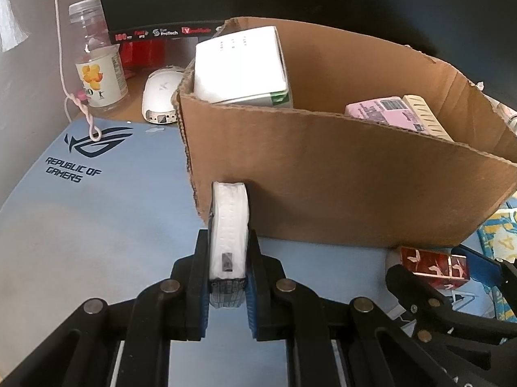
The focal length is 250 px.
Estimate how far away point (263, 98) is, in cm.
10.5
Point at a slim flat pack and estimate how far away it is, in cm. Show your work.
Pixel: (229, 228)
Edges: (209, 244), (247, 245)
Size in pixels = sqrt((247 - 209)^2 + (245 - 244)^2) = 38 px
Actual size: about 1.5 cm
Distance from the camera = focal length * actual size / size in pixels = 250 * 1.5 / 38 = 9.9 cm
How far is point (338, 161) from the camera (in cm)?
10.1
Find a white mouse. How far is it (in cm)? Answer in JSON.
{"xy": [159, 98], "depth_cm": 25.8}
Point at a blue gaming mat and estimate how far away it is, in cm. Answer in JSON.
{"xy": [75, 216], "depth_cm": 18.3}
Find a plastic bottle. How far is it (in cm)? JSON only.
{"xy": [98, 70], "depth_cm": 23.9}
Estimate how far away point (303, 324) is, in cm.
6.1
